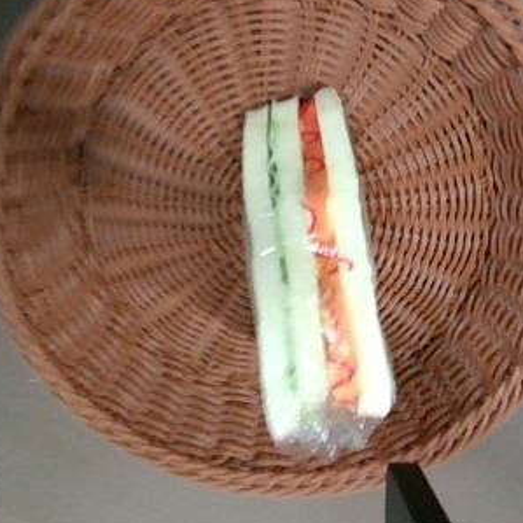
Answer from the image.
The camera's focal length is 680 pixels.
the sandwich at (315, 273) real-world length ... 155 millimetres
the sandwich at (315, 273) grip opening ... 51 millimetres
more distant of the sandwich at (315, 273) / the round reddish-brown basket at (74, 128) ... the round reddish-brown basket
